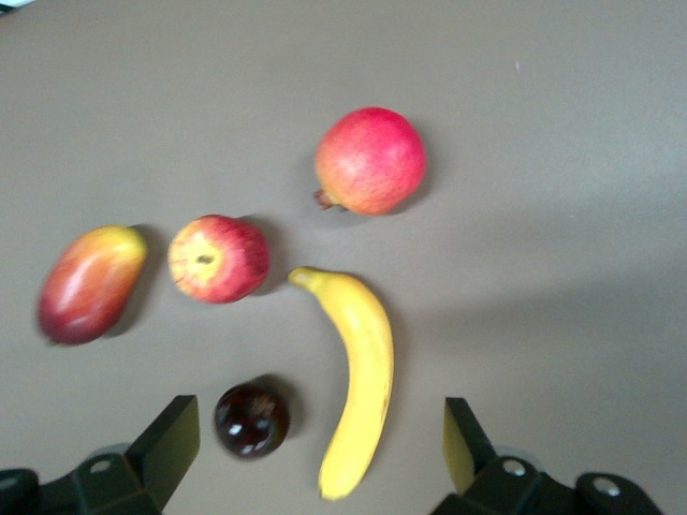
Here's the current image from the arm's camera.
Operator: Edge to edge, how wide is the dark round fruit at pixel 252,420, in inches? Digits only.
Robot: 2.2
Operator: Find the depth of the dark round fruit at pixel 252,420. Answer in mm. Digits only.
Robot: 319
